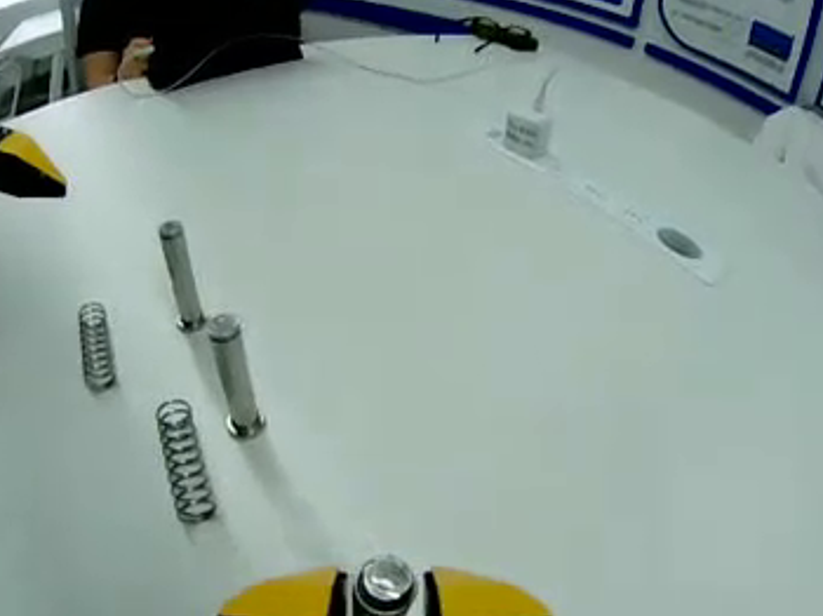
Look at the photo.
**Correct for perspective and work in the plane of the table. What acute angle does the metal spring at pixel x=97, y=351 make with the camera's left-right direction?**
approximately 58 degrees

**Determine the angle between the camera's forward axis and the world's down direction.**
approximately 49 degrees

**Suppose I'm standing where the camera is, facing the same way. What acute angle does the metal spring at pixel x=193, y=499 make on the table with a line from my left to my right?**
approximately 62 degrees

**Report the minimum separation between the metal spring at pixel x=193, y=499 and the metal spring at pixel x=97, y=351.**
approximately 3.1 centimeters

